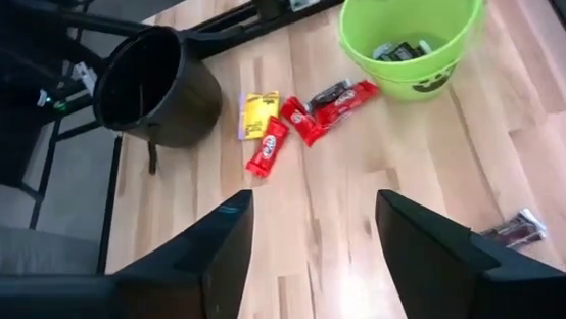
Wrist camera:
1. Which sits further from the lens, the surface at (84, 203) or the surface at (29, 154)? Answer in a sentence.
The surface at (29, 154) is farther.
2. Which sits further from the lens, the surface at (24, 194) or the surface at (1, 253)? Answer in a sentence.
The surface at (24, 194) is farther.
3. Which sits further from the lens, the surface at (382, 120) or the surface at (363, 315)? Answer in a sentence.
The surface at (382, 120) is farther.
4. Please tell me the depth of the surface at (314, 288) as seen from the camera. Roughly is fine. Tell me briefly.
Looks like 16 in.
